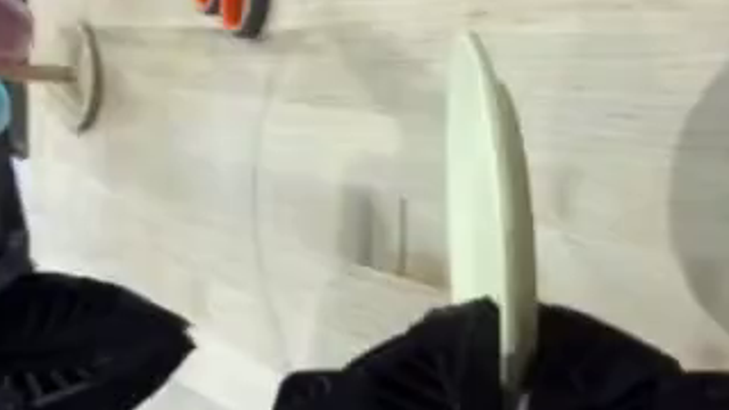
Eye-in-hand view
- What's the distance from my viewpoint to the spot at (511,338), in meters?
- 0.161 m
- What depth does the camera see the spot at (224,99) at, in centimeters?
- 62.4 cm
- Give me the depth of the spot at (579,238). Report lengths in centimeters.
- 37.9 cm
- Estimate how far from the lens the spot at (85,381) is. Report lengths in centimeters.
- 30.0 cm
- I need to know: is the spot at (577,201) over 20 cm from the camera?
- yes
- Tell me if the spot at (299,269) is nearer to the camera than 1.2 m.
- yes
